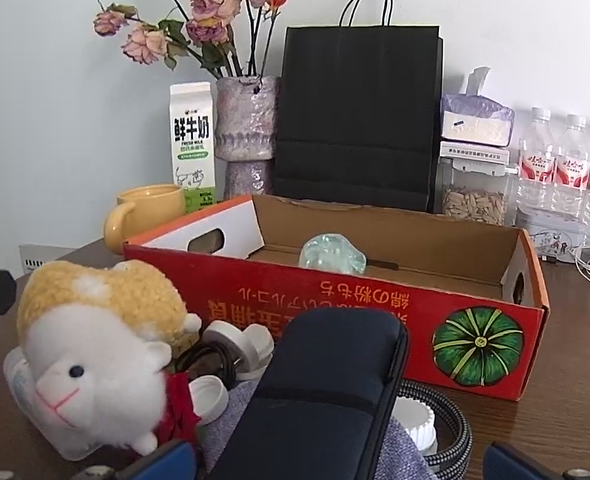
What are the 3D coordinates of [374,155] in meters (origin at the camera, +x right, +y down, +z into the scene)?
(0.118, -0.132, 0.669)

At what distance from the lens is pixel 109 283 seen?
222mm

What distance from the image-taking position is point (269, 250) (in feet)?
1.823

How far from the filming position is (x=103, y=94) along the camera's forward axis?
986 mm

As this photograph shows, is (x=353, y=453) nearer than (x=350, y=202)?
Yes

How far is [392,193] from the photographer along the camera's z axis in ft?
2.195

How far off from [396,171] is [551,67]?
33.2cm

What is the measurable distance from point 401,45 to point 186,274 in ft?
1.602

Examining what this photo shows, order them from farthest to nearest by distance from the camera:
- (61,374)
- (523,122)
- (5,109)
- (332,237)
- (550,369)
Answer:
(5,109), (523,122), (332,237), (550,369), (61,374)

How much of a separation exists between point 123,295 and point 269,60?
2.292ft

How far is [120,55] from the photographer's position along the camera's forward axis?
939 mm

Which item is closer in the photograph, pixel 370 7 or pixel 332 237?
pixel 332 237

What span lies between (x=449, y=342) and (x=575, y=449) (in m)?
0.108

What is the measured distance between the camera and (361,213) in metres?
0.501

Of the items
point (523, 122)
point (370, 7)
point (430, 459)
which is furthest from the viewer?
point (370, 7)

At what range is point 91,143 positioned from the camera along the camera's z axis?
3.397ft

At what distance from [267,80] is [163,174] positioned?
1.209 ft

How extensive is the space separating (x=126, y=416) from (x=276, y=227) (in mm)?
400

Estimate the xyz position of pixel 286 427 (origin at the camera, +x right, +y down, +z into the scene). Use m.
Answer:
(-0.005, 0.080, 0.180)

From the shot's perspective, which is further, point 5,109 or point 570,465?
point 5,109

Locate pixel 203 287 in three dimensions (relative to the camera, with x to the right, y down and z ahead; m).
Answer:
(-0.069, 0.034, 0.331)

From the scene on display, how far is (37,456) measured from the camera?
21.0 cm

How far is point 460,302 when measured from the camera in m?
0.255
